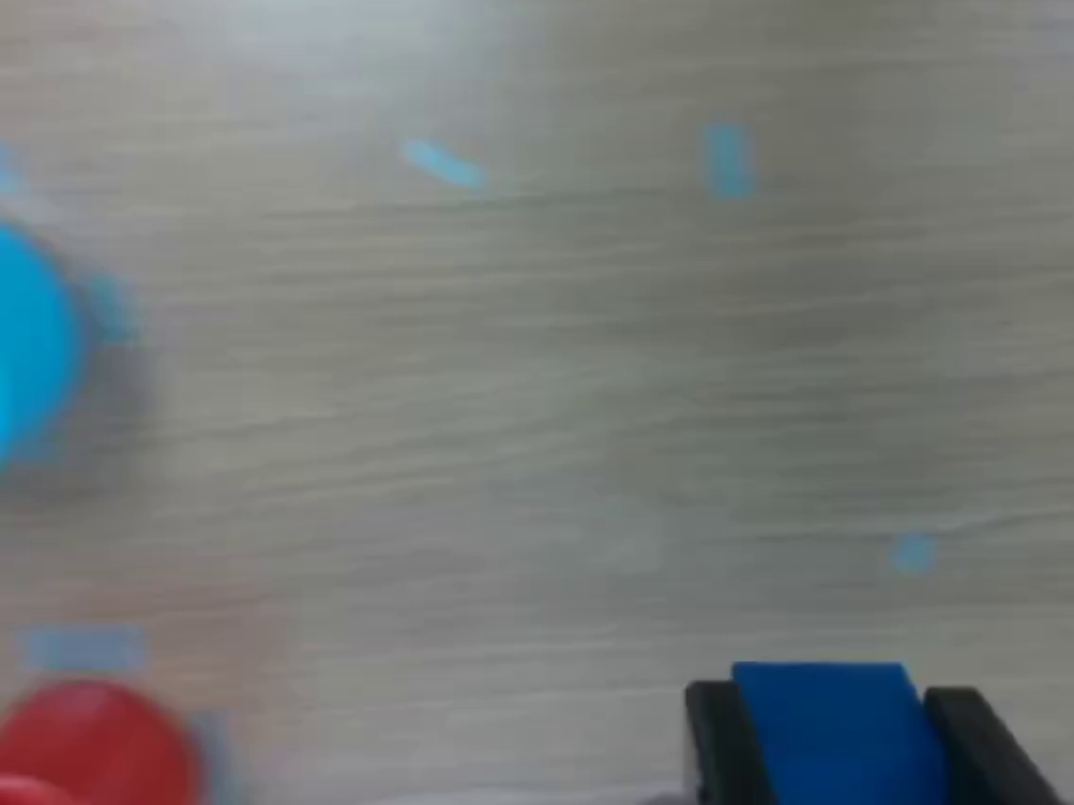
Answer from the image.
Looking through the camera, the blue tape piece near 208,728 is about 438 mm away.
